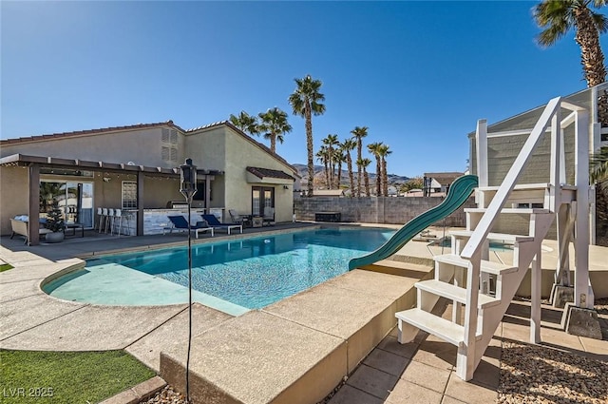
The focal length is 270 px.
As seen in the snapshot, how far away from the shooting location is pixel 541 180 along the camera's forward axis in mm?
12297

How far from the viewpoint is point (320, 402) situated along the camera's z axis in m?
2.33

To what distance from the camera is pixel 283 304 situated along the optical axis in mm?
3666

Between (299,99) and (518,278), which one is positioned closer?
(518,278)

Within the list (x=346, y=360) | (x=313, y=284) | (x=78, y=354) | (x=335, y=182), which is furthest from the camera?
(x=335, y=182)

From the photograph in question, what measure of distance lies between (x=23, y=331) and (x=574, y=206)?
312 inches

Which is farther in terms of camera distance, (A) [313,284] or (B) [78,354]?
(A) [313,284]

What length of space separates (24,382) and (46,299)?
3.04 meters

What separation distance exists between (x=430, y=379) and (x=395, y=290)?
1.57m

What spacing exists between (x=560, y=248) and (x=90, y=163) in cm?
1512

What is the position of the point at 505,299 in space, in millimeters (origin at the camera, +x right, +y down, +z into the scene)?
(2165, 1049, 2941)

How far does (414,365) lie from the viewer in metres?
2.90

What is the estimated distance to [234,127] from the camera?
17.8 metres

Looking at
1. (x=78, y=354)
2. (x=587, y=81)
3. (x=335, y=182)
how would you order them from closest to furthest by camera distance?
(x=78, y=354), (x=587, y=81), (x=335, y=182)

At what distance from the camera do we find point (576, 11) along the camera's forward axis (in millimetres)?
11172

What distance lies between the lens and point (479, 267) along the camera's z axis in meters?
2.54

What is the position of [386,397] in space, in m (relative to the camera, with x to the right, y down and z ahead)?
(0.72, 1.71, 2.40)

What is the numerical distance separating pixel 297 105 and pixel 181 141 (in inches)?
450

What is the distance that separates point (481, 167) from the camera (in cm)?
445

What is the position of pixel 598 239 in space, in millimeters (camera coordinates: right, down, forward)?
(11123, 1402, 10375)

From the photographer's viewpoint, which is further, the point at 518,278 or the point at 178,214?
the point at 178,214

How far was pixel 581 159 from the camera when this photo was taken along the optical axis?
388cm

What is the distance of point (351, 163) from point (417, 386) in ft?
118
